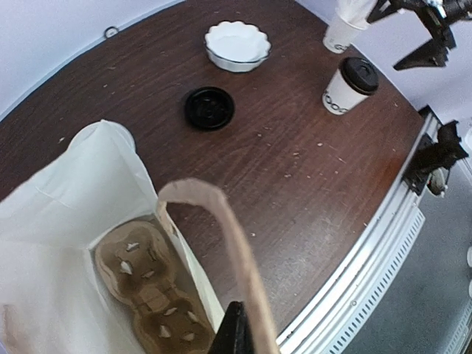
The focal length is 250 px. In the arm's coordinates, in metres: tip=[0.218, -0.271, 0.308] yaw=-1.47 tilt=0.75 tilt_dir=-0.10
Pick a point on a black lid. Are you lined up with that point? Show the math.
Black lid: at (209, 105)
Spot straight below the gripper: (210, 274)
Gap right in the image ≈ -0.016 m
Gap up in the image ≈ 0.298 m
Image right, in the arm's axes = (cos(yaw), sin(yaw)) = (cos(-1.47), sin(-1.47)) = (0.101, -0.995)
Image up, in the arm's axes = (-sin(yaw), cos(yaw)) = (0.995, 0.101)
Move = gap right × image right + gap up × image up = -0.016 × (0.101, -0.995) + 0.298 × (0.995, 0.101) = (0.295, 0.046) m
Target = tip + move = (0.218, -0.271) + (0.295, 0.046) = (0.513, -0.225) m
Distance to move = √(0.295² + 0.046²) = 0.299 m
Lined up (within 0.02 m)? 0.299 ≥ 0.02, so no
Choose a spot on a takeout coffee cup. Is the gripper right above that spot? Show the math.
Takeout coffee cup: at (355, 81)
Spot straight below the gripper: (210, 274)
Gap right in the image ≈ 0.235 m
Gap up in the image ≈ 0.321 m
Image right, in the arm's axes = (cos(yaw), sin(yaw)) = (cos(-1.47), sin(-1.47)) = (0.101, -0.995)
Image up, in the arm's axes = (-sin(yaw), cos(yaw)) = (0.995, 0.101)
Move = gap right × image right + gap up × image up = 0.235 × (0.101, -0.995) + 0.321 × (0.995, 0.101) = (0.343, -0.201) m
Target = tip + move = (0.218, -0.271) + (0.343, -0.201) = (0.561, -0.472) m
Distance to move = √(0.343² + (-0.201)²) = 0.398 m
Lined up (within 0.02 m)? 0.398 ≥ 0.02, so no
